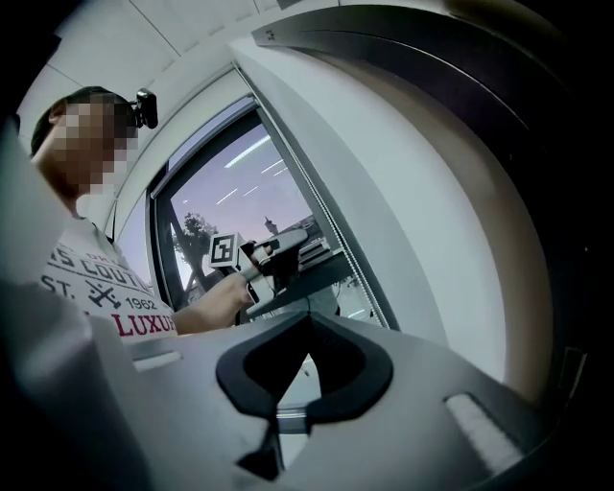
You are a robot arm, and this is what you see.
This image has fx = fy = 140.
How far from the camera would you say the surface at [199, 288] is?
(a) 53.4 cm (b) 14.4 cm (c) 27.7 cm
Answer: a
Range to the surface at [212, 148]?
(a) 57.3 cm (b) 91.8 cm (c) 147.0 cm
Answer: a
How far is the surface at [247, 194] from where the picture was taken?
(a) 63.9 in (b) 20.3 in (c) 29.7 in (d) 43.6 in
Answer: b
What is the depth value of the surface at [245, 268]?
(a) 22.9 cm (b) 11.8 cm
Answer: a
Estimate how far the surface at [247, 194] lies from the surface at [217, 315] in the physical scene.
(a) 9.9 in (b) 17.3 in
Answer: b
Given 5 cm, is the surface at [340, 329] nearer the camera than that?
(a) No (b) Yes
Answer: a
